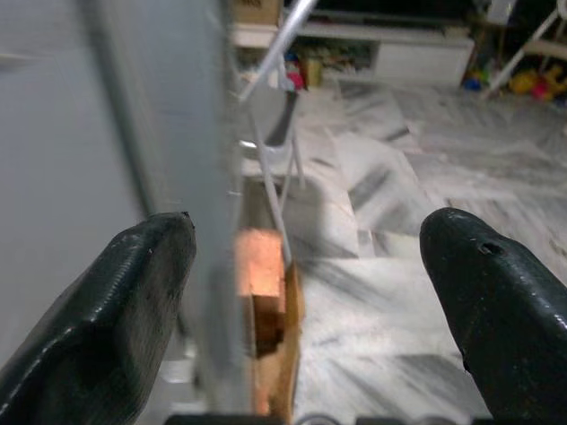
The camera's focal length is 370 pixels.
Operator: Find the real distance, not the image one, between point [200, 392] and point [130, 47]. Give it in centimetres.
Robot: 28cm.
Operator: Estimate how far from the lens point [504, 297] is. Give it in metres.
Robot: 0.07m.
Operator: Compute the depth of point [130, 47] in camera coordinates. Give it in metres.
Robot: 0.13m.
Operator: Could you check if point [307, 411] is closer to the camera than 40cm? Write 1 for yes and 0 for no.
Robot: 0
